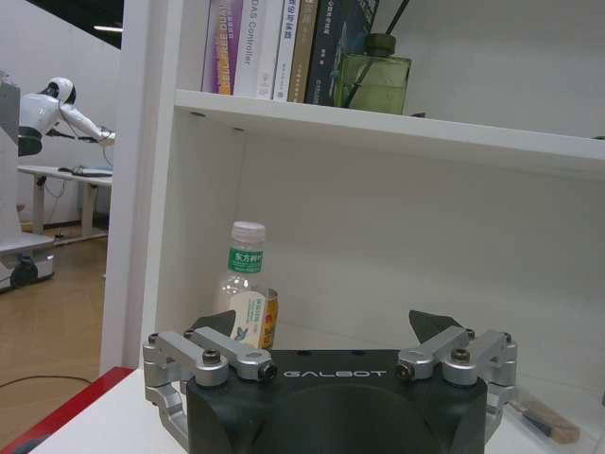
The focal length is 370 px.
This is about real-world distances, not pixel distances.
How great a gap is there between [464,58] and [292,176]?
0.33 m

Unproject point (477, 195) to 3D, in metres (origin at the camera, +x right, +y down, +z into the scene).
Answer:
(0.277, -0.059, 0.591)

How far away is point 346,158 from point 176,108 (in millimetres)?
295

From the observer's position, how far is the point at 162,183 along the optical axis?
16.90 inches

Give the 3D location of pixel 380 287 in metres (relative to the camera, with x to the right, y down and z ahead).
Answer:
(0.132, 0.094, 0.640)

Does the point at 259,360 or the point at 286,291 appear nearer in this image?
the point at 259,360

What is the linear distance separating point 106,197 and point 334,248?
4.19m

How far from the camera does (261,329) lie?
0.46 m

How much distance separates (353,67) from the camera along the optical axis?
48.2 cm

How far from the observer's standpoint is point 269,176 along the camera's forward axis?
0.65 metres

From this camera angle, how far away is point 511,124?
0.57m

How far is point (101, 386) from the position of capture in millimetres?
683

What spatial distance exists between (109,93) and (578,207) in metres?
4.90

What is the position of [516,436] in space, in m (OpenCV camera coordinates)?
(0.258, 0.247, 0.447)

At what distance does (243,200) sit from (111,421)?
393 millimetres

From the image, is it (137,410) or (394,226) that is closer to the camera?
(137,410)

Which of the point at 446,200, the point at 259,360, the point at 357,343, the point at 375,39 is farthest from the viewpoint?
the point at 357,343

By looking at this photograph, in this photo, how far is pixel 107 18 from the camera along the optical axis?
5.66 metres

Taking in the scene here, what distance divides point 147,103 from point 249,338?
19.32 inches

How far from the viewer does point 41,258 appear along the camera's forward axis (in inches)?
98.70

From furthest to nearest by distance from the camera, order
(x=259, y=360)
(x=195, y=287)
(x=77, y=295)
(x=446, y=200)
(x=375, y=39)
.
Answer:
1. (x=77, y=295)
2. (x=446, y=200)
3. (x=195, y=287)
4. (x=375, y=39)
5. (x=259, y=360)

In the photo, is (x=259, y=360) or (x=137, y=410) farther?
(x=137, y=410)

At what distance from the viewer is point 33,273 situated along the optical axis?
2450 millimetres
